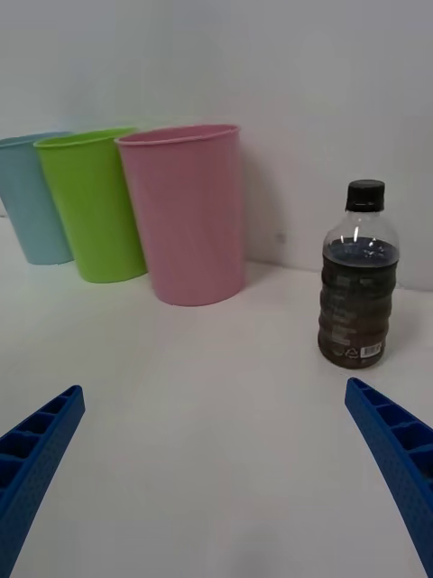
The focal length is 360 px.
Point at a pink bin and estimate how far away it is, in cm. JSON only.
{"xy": [187, 200], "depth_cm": 42.2}
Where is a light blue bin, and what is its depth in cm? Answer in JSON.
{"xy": [24, 191], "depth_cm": 61.4}
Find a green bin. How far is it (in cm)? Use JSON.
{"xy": [87, 183], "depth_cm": 50.3}
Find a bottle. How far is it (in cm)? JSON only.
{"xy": [360, 264], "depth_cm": 30.8}
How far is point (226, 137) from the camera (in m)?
0.408
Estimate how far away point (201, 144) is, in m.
0.391
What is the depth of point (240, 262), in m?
0.515
